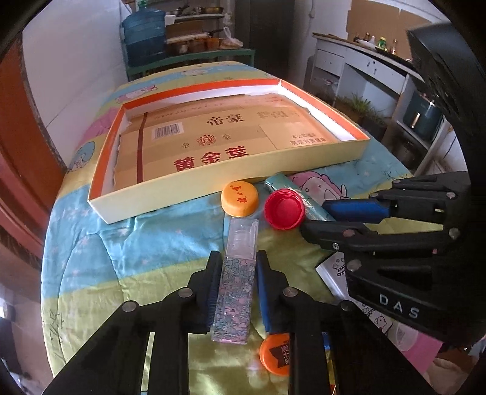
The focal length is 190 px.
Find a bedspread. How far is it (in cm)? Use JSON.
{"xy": [97, 265], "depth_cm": 11.4}
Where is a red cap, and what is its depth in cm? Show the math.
Position in the image: (284, 206)
Opposite edges: (281, 189), (286, 229)
Size in the image = √((286 − 281)² + (229 − 189)²) = 40 px
Actual size ≈ 3.0 cm
Distance = focal length × actual size ÷ size in the image = 190 × 3.0 ÷ 40 = 14.2 cm
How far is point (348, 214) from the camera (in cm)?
12.6
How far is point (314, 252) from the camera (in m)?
0.127
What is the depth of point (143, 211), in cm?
14.1
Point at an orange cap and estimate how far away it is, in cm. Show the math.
Position in the image: (238, 195)
Opposite edges: (221, 198), (258, 198)
Size in the image = 258 − 221 = 37 px
Actual size ≈ 2.8 cm
Distance = focal length × actual size ÷ size in the image = 190 × 2.8 ÷ 37 = 14.4 cm
